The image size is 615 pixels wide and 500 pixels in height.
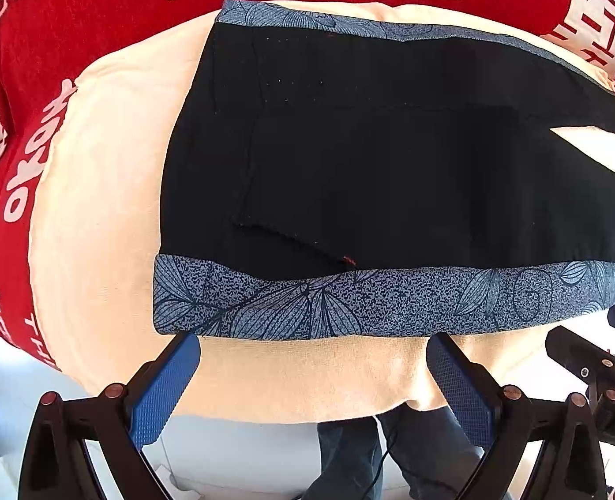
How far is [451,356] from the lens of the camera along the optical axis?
89mm

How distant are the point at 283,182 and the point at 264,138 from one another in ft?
0.161

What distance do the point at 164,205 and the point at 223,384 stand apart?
16.7 cm

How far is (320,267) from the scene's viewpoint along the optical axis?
0.195 m

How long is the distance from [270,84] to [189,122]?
92mm

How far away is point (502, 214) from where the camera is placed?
19.3 cm

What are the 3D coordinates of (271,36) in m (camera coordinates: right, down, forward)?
(-0.046, -0.270, 0.260)

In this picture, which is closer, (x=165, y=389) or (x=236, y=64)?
(x=165, y=389)

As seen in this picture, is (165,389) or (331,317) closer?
(165,389)

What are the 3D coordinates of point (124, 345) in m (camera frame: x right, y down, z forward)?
(-0.184, 0.096, 0.214)

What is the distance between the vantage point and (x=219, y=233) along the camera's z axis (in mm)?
195

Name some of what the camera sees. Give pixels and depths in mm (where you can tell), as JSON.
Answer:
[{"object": "cream towel", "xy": [102, 201], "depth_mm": 244}, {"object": "blue leafy side band", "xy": [404, 302]}]

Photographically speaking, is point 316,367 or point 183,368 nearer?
point 183,368

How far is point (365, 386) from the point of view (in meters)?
0.212

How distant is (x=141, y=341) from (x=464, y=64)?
491mm

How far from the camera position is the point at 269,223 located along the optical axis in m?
0.197

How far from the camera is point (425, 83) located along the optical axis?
248 millimetres

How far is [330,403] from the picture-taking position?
0.703 feet
